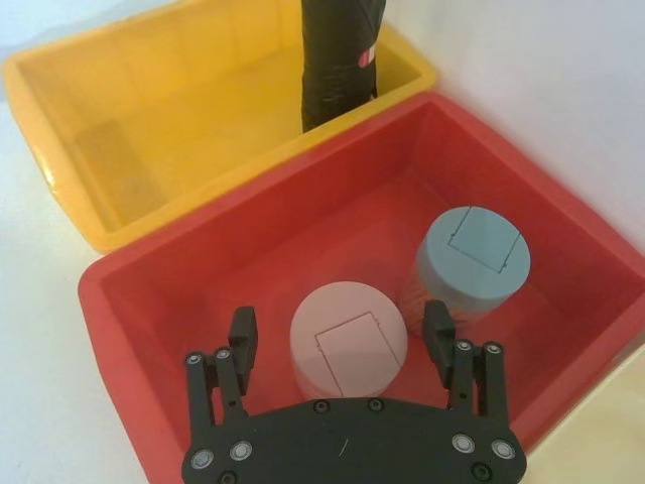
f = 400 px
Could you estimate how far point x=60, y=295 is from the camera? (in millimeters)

254 millimeters

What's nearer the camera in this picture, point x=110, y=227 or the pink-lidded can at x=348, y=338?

the pink-lidded can at x=348, y=338

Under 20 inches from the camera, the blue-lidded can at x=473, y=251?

yep

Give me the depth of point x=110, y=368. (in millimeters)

168 millimeters

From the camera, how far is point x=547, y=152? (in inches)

9.2 inches

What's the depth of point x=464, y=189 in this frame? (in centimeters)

26.6 centimeters

